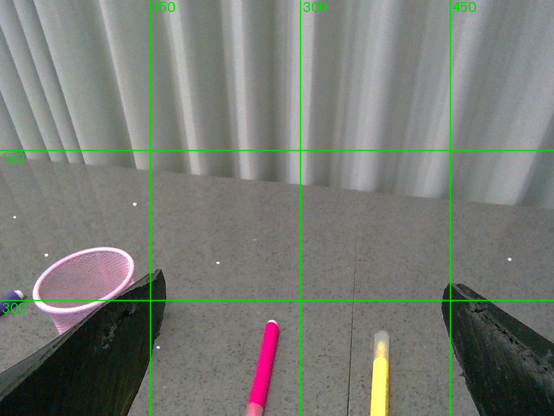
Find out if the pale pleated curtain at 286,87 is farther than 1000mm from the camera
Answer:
no
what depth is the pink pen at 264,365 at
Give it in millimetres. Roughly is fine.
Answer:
That's 340mm.
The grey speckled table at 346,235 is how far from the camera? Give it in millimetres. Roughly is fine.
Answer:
546mm, roughly.
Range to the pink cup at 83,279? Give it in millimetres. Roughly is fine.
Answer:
Looks like 362mm.
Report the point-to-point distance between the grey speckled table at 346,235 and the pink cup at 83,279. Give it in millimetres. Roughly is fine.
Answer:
It's about 366mm.
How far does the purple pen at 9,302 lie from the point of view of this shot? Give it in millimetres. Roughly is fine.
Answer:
About 417mm from the camera.
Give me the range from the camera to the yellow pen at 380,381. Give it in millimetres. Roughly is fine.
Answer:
About 320mm.
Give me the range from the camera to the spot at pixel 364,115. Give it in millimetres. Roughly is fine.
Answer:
Maybe 621mm.
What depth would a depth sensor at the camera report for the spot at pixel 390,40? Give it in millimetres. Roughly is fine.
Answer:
That's 550mm.
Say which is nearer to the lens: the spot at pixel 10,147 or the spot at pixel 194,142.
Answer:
It's the spot at pixel 194,142.
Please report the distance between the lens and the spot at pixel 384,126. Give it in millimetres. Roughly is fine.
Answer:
It's 624mm away.
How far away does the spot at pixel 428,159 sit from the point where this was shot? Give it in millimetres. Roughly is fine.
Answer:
The depth is 631mm.
